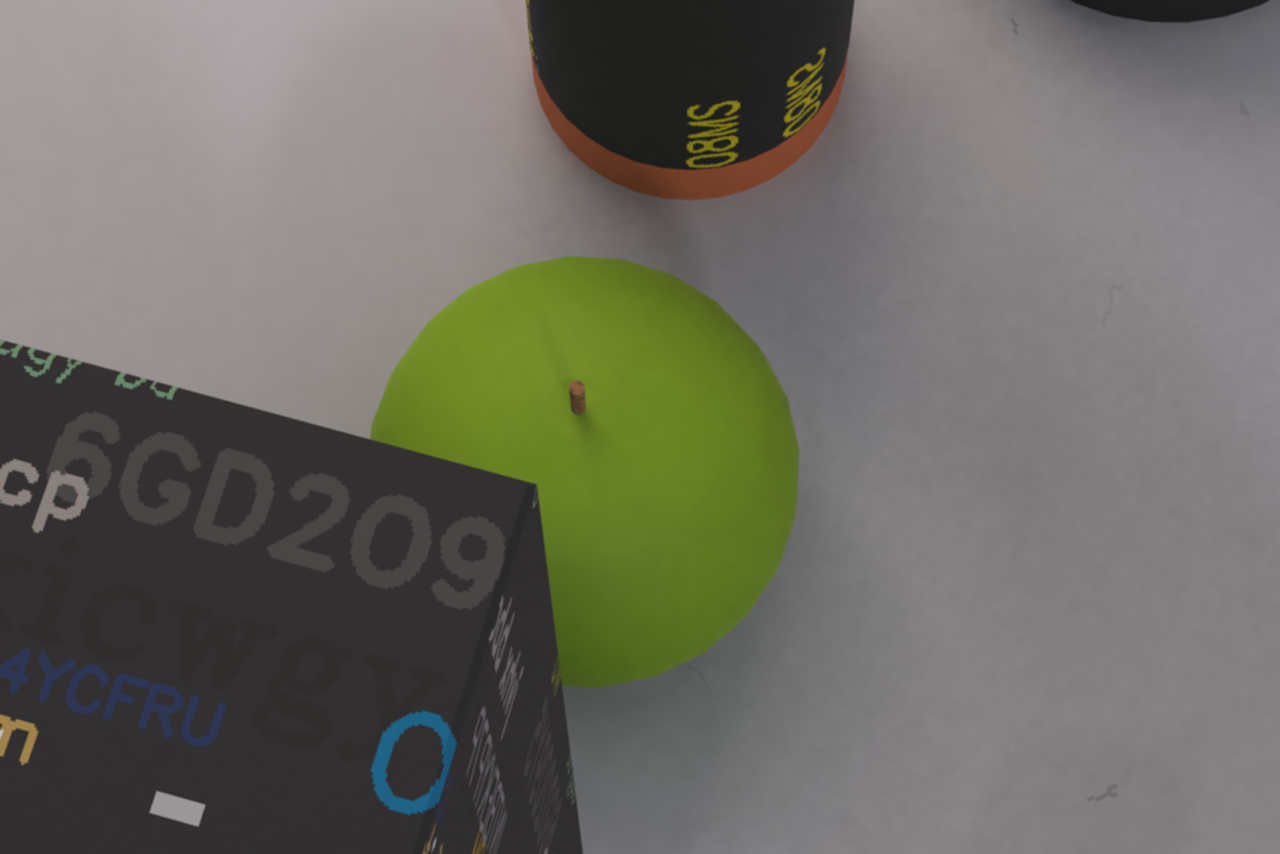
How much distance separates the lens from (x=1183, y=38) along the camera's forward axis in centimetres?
64.8

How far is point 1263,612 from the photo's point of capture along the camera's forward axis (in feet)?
2.00

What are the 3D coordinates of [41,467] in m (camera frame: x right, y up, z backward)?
(-0.056, -0.004, -0.307)

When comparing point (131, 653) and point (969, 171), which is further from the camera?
point (969, 171)

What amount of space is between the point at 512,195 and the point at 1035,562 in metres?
0.12

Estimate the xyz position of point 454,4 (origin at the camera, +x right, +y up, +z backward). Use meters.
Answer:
(-0.037, 0.083, -0.651)

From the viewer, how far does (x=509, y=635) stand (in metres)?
0.32

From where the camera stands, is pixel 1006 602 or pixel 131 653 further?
pixel 1006 602

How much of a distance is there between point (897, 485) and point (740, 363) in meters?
0.07

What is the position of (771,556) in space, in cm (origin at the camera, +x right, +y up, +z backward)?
(2.3, -2.2, -57.0)

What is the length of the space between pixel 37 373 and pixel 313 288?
324 mm

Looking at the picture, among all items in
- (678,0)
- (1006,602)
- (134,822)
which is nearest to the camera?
(134,822)

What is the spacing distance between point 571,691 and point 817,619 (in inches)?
1.86

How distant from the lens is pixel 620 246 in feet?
2.08

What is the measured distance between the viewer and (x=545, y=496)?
0.55 m

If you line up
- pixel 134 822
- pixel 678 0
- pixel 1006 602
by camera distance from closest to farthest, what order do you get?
pixel 134 822
pixel 678 0
pixel 1006 602

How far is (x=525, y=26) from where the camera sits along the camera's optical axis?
650 millimetres

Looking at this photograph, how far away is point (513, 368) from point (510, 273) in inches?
1.10

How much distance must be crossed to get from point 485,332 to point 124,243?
4.20 inches

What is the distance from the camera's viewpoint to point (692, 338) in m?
0.56

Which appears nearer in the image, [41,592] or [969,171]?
[41,592]

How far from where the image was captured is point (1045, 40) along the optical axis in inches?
25.50

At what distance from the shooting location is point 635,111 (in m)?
0.60
